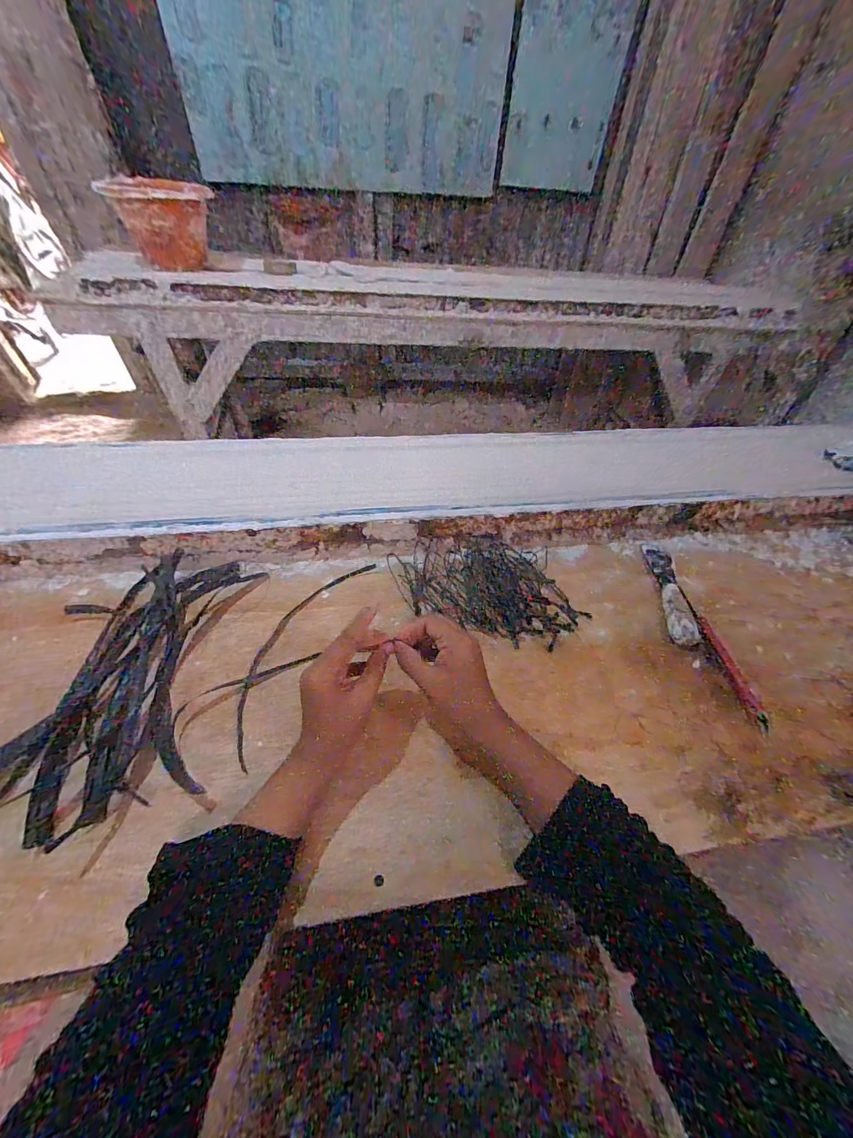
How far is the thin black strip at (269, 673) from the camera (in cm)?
46.1
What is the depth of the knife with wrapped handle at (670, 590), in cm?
53.9
